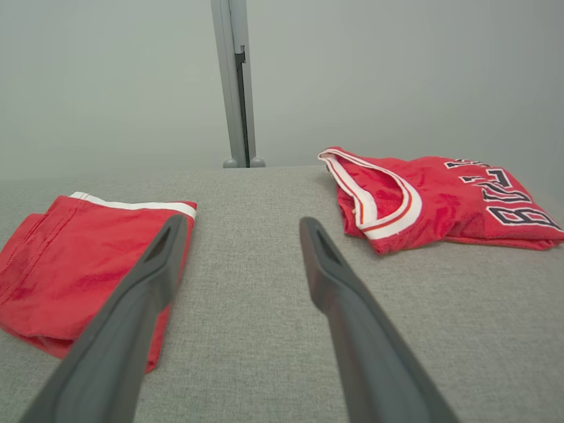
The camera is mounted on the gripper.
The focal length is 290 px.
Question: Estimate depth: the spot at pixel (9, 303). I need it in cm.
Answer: Around 19.3 cm

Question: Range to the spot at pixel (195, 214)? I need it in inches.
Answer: Around 12.1 in

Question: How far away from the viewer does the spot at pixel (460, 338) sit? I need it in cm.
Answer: Around 22.1 cm

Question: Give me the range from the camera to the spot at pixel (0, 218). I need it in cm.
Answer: Around 34.2 cm

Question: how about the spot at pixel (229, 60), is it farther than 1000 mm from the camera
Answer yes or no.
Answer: No

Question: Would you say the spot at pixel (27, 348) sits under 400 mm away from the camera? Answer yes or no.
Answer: Yes

